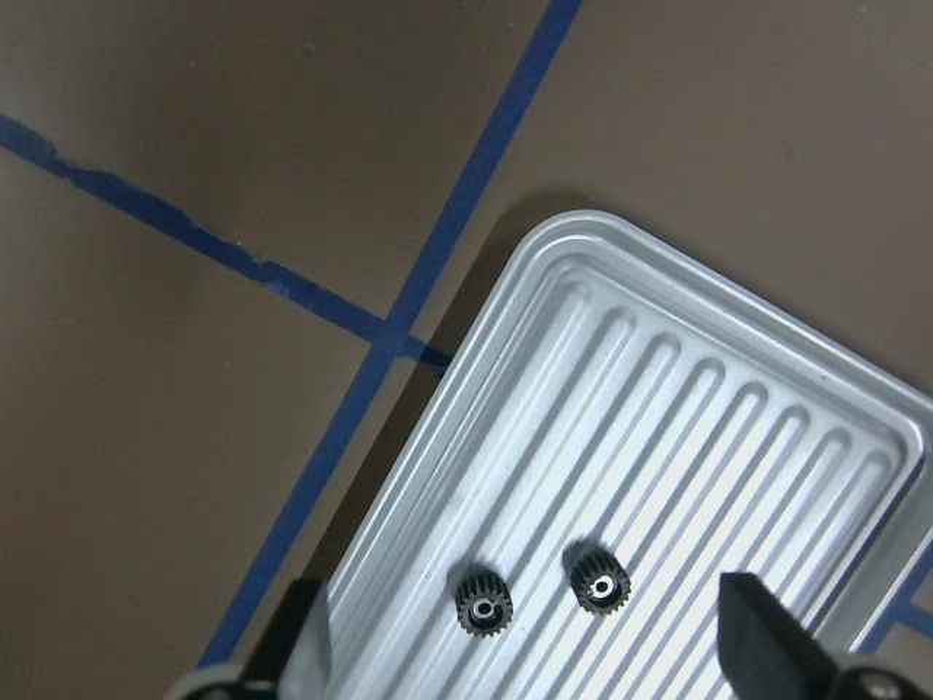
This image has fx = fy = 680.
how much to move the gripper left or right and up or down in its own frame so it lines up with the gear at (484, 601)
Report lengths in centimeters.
Left: 0.6 cm / down: 4.8 cm.
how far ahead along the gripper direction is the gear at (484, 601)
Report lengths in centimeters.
Approx. 9.3 cm.
